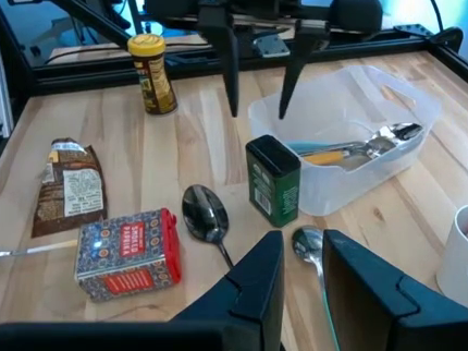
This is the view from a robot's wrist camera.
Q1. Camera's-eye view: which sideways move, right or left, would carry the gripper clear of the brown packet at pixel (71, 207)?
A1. right

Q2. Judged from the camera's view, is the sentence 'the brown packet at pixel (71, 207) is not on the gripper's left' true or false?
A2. false

